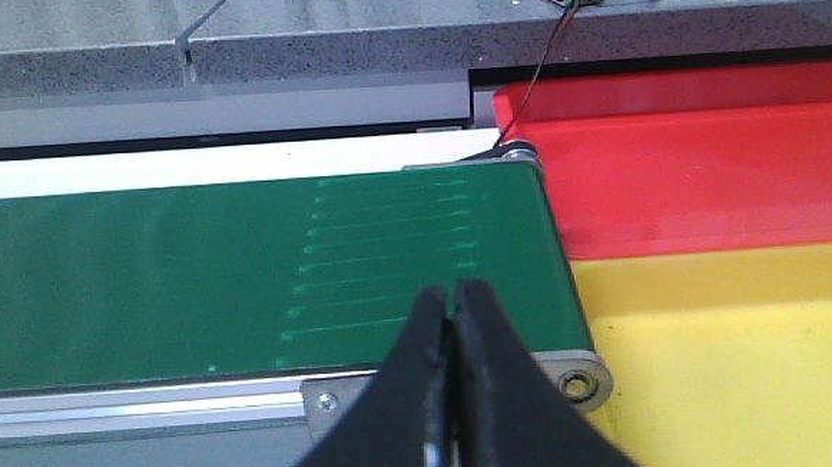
Give the distance from the end effector fingertips to the yellow tray at (758, 363). A rough figure will do.
roughly 279 millimetres

Fingertips to the red tray at (669, 162): how far? A rough figure will do.
roughly 440 millimetres

